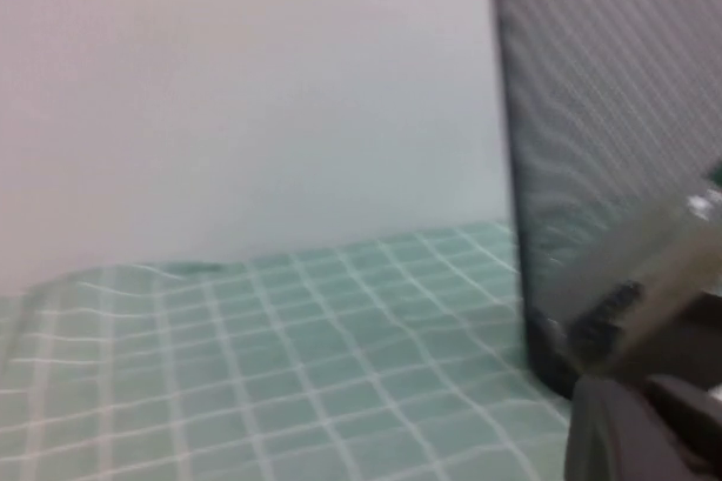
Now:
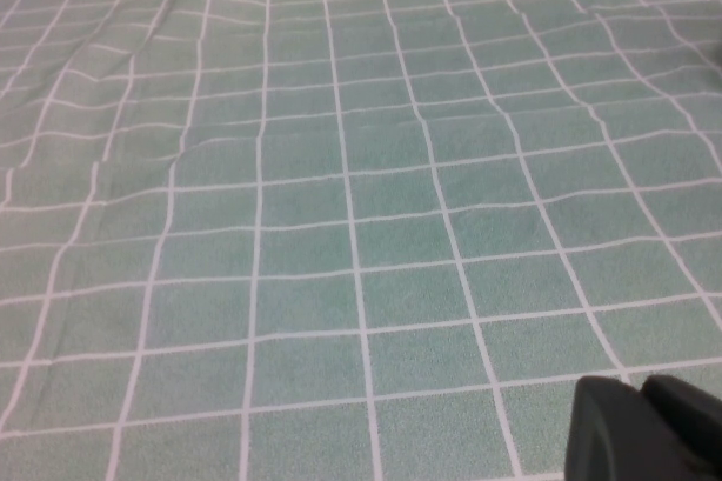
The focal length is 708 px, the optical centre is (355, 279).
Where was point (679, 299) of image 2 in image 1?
out of view
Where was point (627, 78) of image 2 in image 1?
[442, 389]
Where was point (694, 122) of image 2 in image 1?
[506, 434]
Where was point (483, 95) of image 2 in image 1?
[318, 420]
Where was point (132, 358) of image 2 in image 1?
out of view
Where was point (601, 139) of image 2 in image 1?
[427, 461]
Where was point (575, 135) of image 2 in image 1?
[405, 459]
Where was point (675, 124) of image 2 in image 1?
[490, 437]
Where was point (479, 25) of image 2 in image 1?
[307, 345]
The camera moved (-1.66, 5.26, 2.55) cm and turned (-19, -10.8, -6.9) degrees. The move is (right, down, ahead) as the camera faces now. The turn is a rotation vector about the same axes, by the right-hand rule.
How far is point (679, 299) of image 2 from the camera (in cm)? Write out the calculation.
In image 1: out of view, so can't triangulate
Depth by eye ≈ 29.4 cm
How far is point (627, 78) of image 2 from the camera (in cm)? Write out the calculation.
In image 1: (442, 389)
Lens distortion: small
With the camera's turn undone = (442, 389) rotated by (19, 10.8, 6.9) degrees = (583, 170)
Shift in y = 170 - 78 = 92 px
Pixels from centre = 170 - 279 = -109 px
Depth = (focal length × move down - pixels from centre × move ahead) / shift = (708 × 5.26 - (-109) × 2.55) / 92 = (3724.08 - (-277.95)) / 92 = 4002.03 / 92 = 43.5 cm
